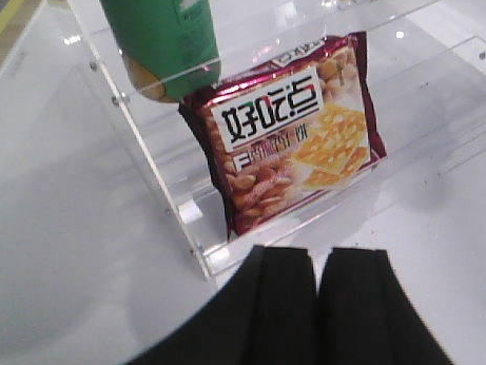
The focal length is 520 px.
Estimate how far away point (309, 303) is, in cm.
9.4
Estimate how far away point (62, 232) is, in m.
0.417
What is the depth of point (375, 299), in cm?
9.6
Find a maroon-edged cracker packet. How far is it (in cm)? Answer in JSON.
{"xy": [285, 132], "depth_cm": 36.3}
